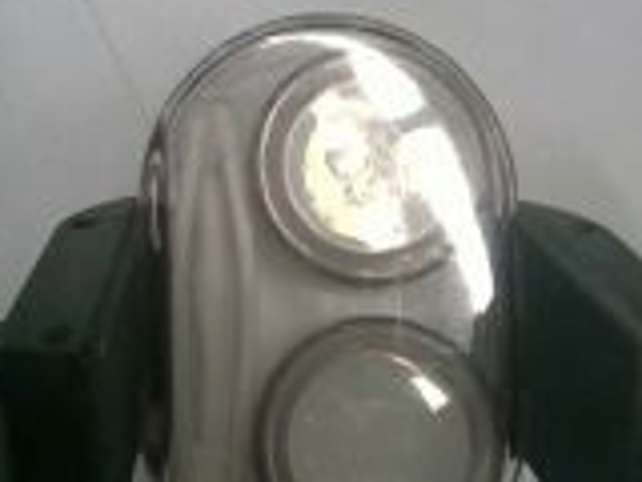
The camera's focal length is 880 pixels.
Give the depth of the point at (234,311) relative to the camera. [inches] Digits only.
3.2
From this vantage point, how far off is the point at (559,275)? [inches] Digits only.
3.3
Would you say the point at (266,182) is behind the point at (591,98), depth-wise, from the camera's view?
Nope.
i need the depth for the point at (551,323)
[inches] Digits only.
3.4
